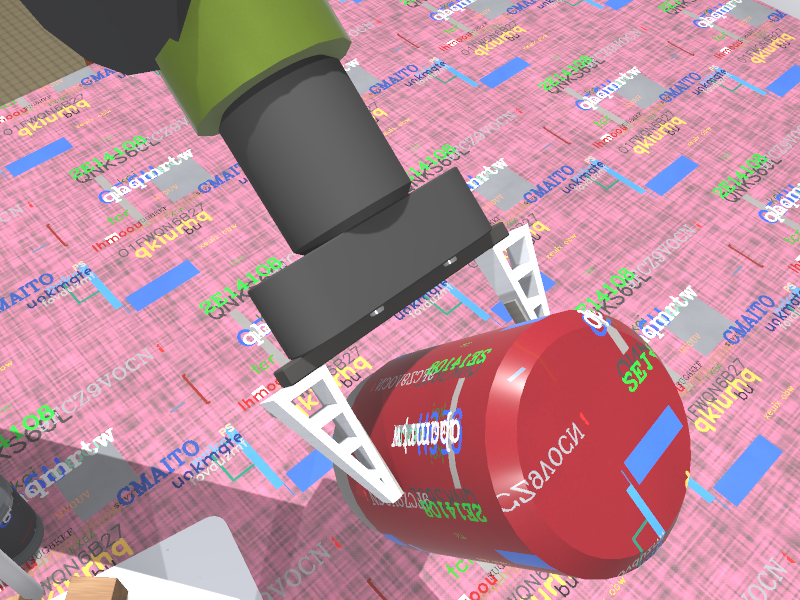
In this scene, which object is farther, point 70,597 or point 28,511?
point 28,511

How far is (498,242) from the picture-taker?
0.286m

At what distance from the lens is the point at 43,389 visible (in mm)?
639

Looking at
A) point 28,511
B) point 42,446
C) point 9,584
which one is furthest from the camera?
point 42,446

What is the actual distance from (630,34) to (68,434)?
76.6 centimetres

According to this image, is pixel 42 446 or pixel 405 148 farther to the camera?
pixel 405 148

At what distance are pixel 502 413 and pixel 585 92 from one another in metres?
0.743

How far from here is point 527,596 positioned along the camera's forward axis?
0.544 m

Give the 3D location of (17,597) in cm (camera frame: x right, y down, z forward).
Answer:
(-26.0, 20.2, 53.1)

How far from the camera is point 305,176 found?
240 millimetres

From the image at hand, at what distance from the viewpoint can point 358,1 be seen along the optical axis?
0.985 meters

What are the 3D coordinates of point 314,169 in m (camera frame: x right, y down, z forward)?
(-0.026, -0.040, 0.239)

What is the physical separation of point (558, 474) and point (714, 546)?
1.384 feet

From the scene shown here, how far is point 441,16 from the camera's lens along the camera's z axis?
3.173ft

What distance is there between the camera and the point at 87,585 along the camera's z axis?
0.515 meters

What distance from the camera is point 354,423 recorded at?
0.244 metres

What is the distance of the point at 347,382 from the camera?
0.647 meters

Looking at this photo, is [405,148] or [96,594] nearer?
[96,594]

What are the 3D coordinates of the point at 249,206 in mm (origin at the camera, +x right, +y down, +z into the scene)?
(-148, -92, 767)

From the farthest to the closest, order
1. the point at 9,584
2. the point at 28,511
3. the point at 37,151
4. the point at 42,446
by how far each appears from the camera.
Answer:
1. the point at 37,151
2. the point at 42,446
3. the point at 28,511
4. the point at 9,584

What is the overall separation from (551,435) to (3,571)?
422mm

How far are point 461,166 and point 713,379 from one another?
1.058ft

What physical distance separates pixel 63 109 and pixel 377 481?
753 millimetres
